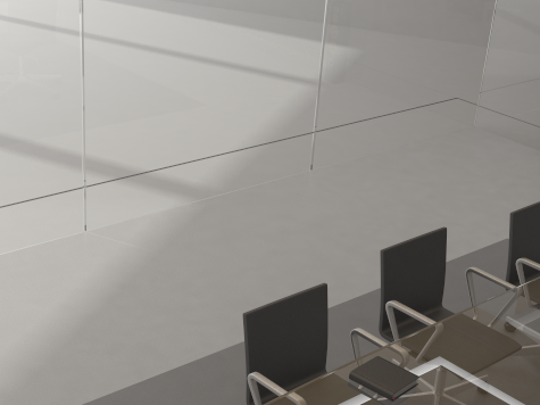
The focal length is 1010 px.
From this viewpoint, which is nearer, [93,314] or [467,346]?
[467,346]

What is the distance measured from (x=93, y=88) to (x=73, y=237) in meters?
0.89

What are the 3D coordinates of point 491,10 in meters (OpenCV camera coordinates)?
(1.72, -1.48, 8.00)

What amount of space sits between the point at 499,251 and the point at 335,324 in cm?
147

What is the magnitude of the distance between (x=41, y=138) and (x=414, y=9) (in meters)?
3.07

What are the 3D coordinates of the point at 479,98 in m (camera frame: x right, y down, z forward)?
(1.70, -0.84, 8.30)

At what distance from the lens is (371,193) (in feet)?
22.6

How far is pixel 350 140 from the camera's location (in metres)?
7.39

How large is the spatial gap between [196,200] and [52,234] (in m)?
1.06

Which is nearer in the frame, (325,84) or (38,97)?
(38,97)

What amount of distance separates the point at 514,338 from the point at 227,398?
139 cm

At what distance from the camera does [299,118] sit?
6.95 meters

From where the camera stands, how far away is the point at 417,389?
340 cm

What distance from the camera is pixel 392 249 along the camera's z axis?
4.24 metres

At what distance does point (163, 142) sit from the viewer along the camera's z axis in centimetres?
620

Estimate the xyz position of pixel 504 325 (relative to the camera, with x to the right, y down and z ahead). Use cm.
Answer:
(90, 47, 385)

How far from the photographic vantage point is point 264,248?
5990 millimetres

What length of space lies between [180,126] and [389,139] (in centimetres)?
205

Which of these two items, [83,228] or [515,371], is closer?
[515,371]

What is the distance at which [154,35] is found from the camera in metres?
5.89

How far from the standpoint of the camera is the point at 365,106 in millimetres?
7370

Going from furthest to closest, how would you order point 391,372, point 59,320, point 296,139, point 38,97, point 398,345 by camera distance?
point 296,139, point 38,97, point 59,320, point 398,345, point 391,372

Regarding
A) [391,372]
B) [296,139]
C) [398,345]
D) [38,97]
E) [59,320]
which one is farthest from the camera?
[296,139]
